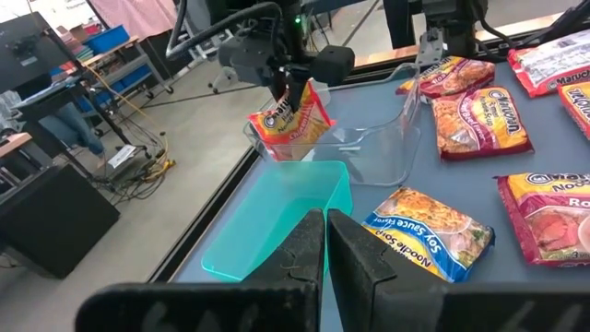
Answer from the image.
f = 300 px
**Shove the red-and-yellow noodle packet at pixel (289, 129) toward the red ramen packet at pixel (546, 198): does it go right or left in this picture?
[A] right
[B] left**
[A]

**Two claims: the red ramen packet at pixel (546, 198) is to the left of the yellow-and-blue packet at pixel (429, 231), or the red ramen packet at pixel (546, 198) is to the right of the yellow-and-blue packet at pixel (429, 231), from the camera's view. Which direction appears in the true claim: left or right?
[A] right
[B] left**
[A]

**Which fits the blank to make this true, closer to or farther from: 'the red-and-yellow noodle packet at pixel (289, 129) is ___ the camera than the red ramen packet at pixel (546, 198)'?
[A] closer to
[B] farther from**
[B]

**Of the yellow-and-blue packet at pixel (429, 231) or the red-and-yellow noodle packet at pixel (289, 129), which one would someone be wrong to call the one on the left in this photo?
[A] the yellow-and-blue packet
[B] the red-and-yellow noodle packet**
[A]

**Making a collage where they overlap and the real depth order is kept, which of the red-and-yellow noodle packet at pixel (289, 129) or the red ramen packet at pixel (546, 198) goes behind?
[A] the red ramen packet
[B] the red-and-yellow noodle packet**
[B]

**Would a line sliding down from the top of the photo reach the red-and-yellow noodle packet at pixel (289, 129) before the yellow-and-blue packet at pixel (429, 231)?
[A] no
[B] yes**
[B]

